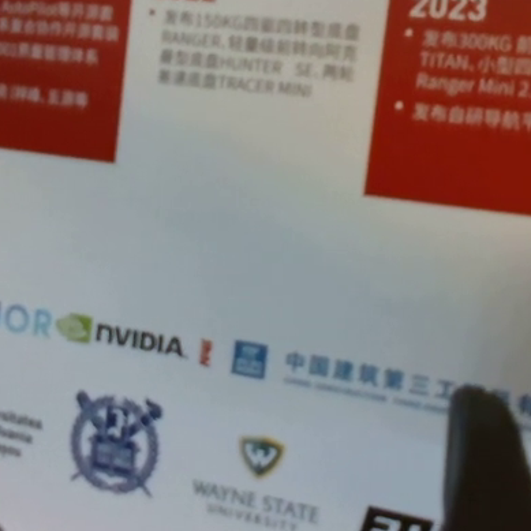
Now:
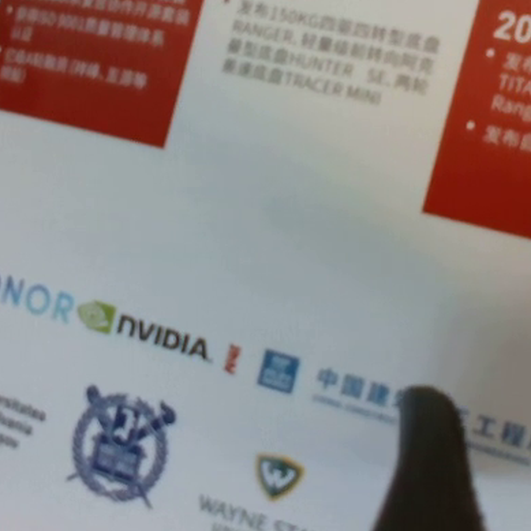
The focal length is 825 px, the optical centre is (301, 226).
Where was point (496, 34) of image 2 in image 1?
[412, 14]
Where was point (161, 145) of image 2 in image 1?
[111, 159]
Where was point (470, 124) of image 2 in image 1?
[398, 105]
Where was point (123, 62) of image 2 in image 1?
[61, 83]
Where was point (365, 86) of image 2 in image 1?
[295, 80]
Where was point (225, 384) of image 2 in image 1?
[202, 376]
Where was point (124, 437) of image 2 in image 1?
[118, 435]
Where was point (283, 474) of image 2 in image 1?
[265, 453]
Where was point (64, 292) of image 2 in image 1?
[41, 309]
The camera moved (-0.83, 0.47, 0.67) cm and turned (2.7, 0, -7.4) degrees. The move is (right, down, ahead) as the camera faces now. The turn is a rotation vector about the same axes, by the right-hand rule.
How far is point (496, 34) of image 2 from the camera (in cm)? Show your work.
In image 1: (412, 14)
Lens distortion: small
Corrected for the turn = (412, 14) rotated by (-2.7, 0, 7.4) degrees = (434, 71)
Parallax in x = 434 - 496 = -62 px
Pixels from centre = 434 - 301 = 133 px
Depth = (focal length * move right - pixels from centre * move ahead) / parallax = (825 * (-0.83) - 133 * 0.67) / (-62) = (-684.75 - 89.11) / (-62) = -773.86 / (-62) = 12.5 cm
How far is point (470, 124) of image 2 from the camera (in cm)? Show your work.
In image 1: (398, 105)
Lens distortion: small
Corrected for the turn = (398, 105) rotated by (-2.7, 0, 7.4) degrees = (410, 158)
Parallax in x = 410 - 470 = -60 px
Pixels from centre = 410 - 301 = 109 px
Depth = (focal length * move right - pixels from centre * move ahead) / parallax = (825 * (-0.83) - 109 * 0.67) / (-60) = (-684.75 - 73.03) / (-60) = -757.78 / (-60) = 12.6 cm
